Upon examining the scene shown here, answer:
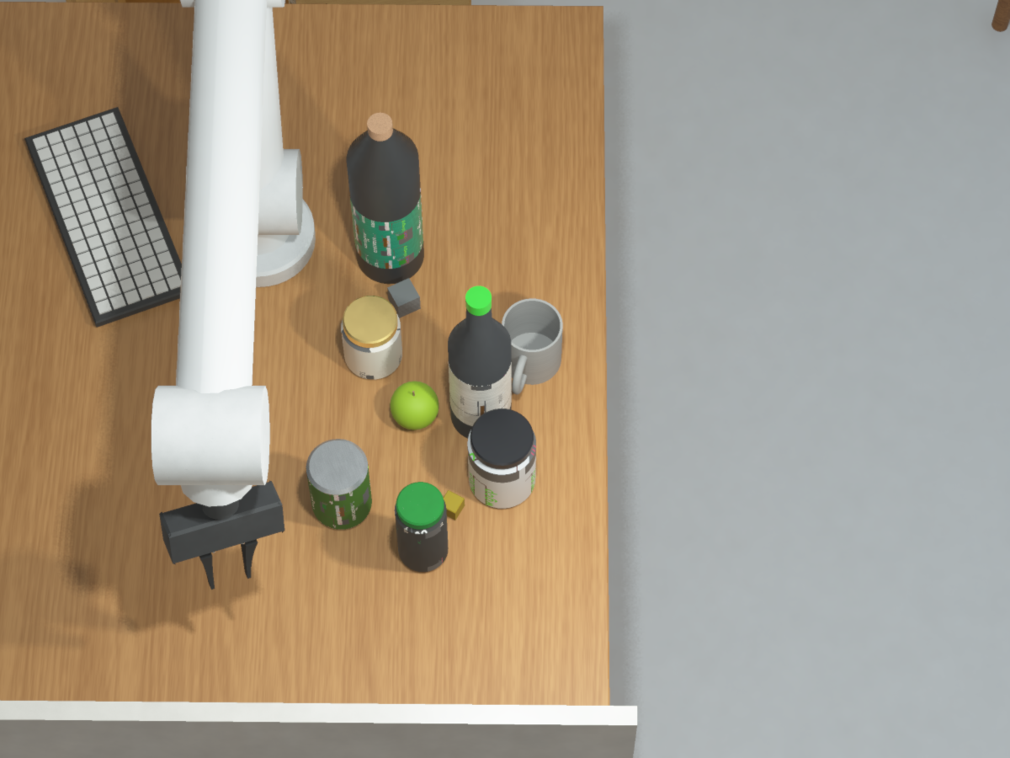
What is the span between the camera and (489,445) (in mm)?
3105

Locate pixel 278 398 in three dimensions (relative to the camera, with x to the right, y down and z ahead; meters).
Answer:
(-0.285, 0.025, 3.272)

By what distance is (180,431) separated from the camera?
2772 mm

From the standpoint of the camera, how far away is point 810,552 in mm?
4026

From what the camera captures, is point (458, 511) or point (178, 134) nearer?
point (458, 511)

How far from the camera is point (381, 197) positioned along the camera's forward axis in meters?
3.157

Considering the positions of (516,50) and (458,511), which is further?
(516,50)

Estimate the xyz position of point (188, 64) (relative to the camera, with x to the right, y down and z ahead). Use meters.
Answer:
(-0.425, -0.423, 3.503)

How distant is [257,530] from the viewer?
9.614ft

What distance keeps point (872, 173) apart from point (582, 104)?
1005 mm

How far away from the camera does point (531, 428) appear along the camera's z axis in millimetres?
3117

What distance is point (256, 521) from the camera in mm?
2919

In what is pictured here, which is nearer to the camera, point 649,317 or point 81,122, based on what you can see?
point 81,122

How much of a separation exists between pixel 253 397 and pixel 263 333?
1.740 ft

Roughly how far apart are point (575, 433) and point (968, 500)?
1042mm

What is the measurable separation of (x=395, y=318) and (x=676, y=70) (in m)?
1.371

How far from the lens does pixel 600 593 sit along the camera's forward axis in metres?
3.151

